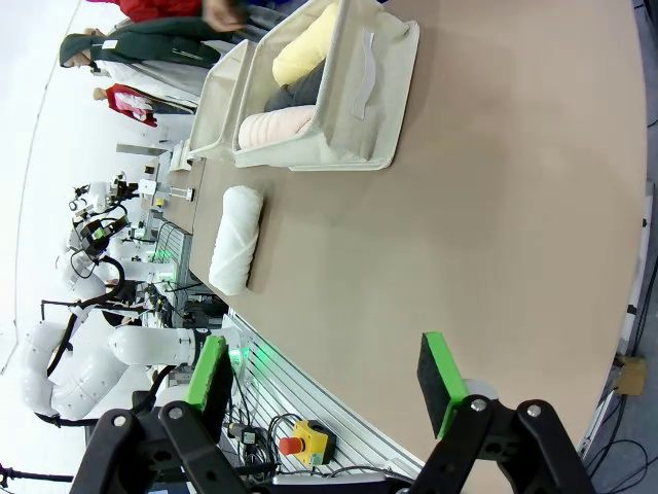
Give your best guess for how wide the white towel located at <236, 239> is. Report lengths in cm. Around 8.4 centimeters.
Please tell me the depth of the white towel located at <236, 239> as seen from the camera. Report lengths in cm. Around 71.0 centimeters.
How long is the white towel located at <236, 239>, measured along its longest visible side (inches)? Around 8.7 inches.
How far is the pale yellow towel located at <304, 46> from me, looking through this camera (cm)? Around 48.1 centimeters.
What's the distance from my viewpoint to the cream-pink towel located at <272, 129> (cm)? Around 50.1 centimeters.
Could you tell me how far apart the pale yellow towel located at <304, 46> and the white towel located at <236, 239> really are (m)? Around 0.382 meters.
